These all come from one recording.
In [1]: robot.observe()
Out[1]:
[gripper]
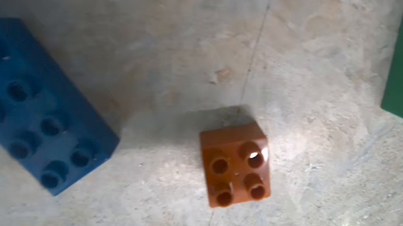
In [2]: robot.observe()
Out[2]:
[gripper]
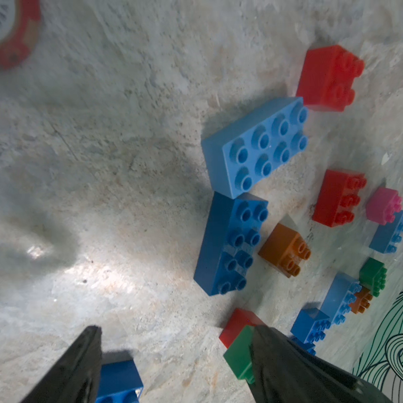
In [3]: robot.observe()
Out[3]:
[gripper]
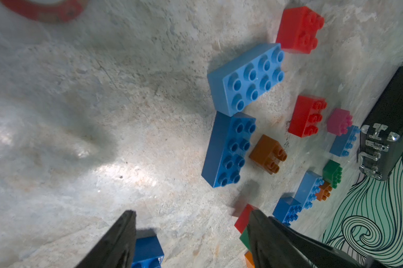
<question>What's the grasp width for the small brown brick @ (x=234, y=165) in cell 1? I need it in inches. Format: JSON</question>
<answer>{"estimate_in": 1.2}</answer>
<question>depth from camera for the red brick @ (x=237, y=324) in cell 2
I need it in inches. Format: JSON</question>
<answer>{"estimate_in": 8.0}</answer>
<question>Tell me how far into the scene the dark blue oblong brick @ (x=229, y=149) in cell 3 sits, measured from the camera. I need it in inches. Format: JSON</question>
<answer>{"estimate_in": 5.6}</answer>
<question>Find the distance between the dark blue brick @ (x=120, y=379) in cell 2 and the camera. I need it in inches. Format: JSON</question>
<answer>{"estimate_in": 5.6}</answer>
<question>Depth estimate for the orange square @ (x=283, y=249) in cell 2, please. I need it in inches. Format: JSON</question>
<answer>{"estimate_in": 7.3}</answer>
